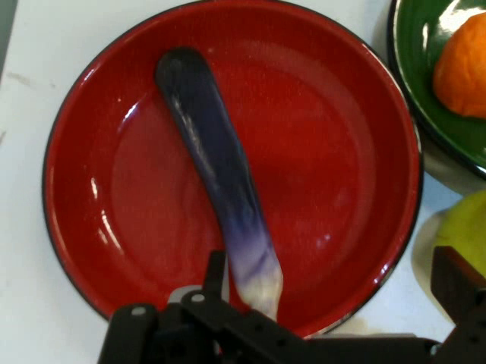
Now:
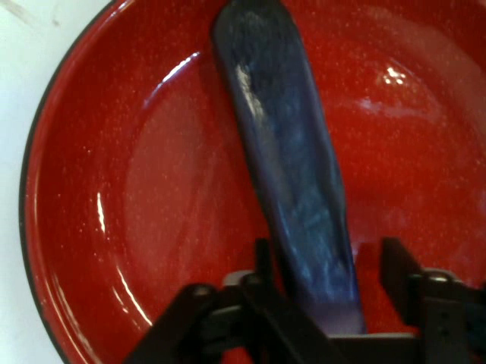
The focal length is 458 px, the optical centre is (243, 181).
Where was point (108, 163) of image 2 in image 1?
[99, 173]
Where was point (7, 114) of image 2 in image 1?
[27, 151]
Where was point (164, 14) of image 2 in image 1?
[123, 68]
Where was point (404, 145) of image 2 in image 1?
[297, 132]
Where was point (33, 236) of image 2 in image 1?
[53, 223]
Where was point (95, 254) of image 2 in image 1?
[96, 234]
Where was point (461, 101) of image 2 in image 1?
[330, 97]
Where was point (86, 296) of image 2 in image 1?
[93, 260]
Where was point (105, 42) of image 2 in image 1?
[86, 93]
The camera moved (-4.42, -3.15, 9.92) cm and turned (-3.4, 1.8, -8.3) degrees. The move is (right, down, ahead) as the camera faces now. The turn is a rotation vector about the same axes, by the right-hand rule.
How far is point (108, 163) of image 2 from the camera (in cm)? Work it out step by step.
Match in image 1: (99, 173)
Lens distortion: small
Corrected for the turn = (99, 173) rotated by (3.4, -1.8, 8.3) degrees = (87, 124)
Disparity in y = 124 - 163 = -39 px
Pixels from centre = 124 - 181 = -57 px
Depth = (focal length * move down - pixels from centre * move ahead) / disparity = (458 * (-3.15) - (-57) * 9.92) / (-39) = (-1442.7 - (-565.44)) / (-39) = -877.26 / (-39) = 22.5 cm
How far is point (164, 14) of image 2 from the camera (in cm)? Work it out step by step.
Match in image 1: (123, 68)
Lens distortion: small
Corrected for the turn = (123, 68) rotated by (3.4, -1.8, 8.3) degrees = (125, 20)
Disparity in x = 125 - 164 = -39 px
Pixels from centre = 125 - 243 = -118 px
Depth = (focal length * move right - pixels from centre * move ahead) / disparity = (458 * (-4.42) - (-118) * 9.92) / (-39) = (-2024.36 - (-1170.56)) / (-39) = -853.8 / (-39) = 21.9 cm
